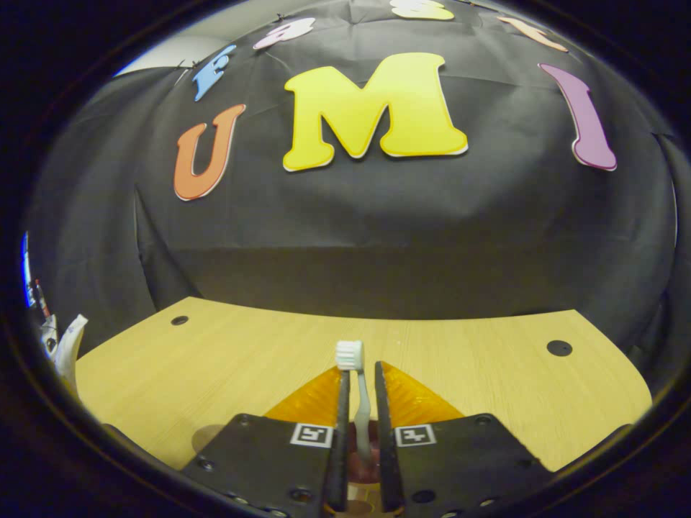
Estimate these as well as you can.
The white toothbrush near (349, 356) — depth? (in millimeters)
Roughly 121 millimeters from the viewpoint.
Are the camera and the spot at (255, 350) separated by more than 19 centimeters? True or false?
true
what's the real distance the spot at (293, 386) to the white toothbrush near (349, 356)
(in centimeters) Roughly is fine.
My estimate is 22 centimeters.
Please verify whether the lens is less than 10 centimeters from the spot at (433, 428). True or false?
true
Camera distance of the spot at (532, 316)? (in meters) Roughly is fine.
It's roughly 0.35 meters from the lens.
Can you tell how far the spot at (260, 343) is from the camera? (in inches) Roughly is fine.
Looks like 15 inches.
